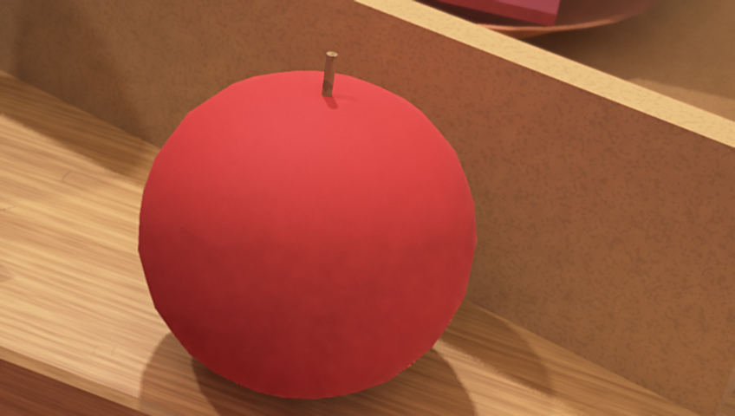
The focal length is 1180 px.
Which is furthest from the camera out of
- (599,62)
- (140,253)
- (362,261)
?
(599,62)

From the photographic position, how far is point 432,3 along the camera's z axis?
519 millimetres

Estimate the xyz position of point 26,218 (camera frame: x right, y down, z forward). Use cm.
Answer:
(-10.0, 0.3, 34.5)

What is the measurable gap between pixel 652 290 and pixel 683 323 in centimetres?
1.1

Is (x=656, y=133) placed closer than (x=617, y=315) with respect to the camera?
Yes

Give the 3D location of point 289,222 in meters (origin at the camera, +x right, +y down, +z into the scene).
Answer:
(-0.016, 0.003, 0.249)

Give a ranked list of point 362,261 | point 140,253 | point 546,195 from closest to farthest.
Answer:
1. point 362,261
2. point 140,253
3. point 546,195

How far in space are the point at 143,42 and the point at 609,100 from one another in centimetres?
15.9

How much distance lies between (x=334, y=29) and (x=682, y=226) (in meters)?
0.110

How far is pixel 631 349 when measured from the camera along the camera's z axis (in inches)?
12.39

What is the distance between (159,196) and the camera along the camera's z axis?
266mm

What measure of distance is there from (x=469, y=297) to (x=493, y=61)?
72mm

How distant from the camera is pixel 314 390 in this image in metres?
0.270

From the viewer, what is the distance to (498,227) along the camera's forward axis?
12.78 inches

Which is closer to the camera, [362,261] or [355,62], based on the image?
[362,261]

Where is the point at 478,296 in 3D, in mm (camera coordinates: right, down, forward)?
(32, 25, 338)

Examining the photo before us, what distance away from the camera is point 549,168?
308 millimetres

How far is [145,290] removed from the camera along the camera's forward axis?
0.323 metres

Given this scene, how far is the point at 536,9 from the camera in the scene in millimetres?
464

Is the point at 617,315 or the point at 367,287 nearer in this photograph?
the point at 367,287

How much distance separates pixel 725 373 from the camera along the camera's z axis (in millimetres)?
301

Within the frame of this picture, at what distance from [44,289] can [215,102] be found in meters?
0.082

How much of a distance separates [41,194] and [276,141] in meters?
0.129
